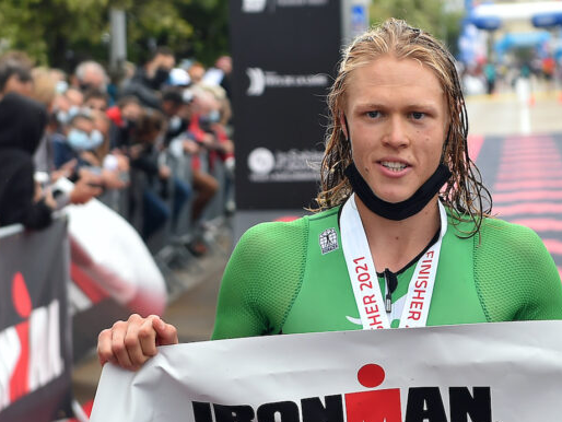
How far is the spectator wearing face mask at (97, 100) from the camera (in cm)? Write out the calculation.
Edges: (83, 101), (108, 101)
True span ≈ 23.9 cm
Apparent span = 108 - 83 = 25 px
Focal length ≈ 1330 px
Distance from the camera = focal length · true span / apparent span = 1330 · 23.9 / 25 = 1271.5 cm
